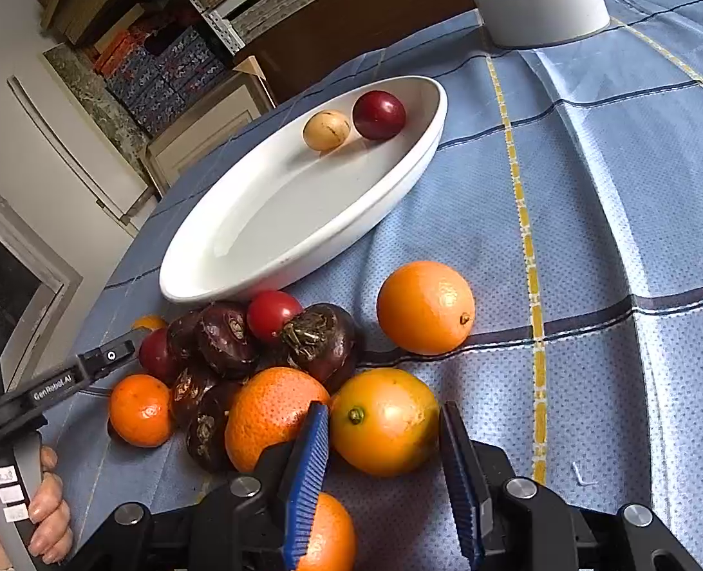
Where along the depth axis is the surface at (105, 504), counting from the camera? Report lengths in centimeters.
I'd estimate 21.3cm.
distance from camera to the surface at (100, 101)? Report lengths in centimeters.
Roughly 129.3cm from the viewpoint.
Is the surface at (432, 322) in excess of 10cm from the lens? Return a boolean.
true
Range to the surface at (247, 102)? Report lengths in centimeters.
118.2cm.
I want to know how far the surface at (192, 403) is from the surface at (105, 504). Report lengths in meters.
About 0.132m, straight-line.
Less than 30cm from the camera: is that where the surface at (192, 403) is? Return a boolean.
true
